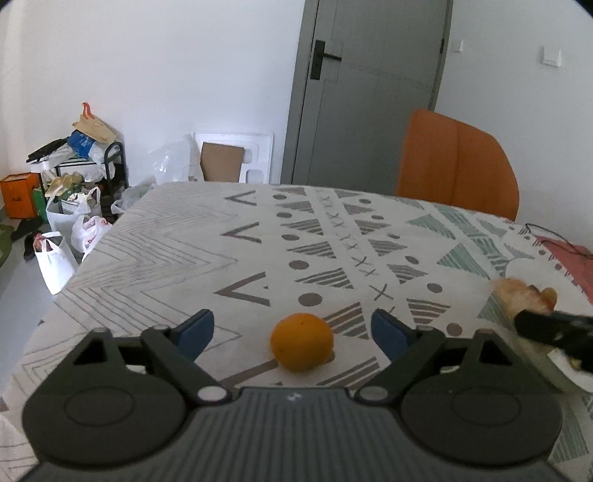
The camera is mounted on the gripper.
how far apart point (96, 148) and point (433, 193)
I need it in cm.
Best guess: 158.2 centimeters.
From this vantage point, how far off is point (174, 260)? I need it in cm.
Depth: 23.6 centimeters.
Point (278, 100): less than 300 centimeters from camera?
yep
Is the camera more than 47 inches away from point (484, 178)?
nope
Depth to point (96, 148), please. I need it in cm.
114.7 centimeters or so.
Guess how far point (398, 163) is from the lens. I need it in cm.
Roughly 160.0 centimeters.
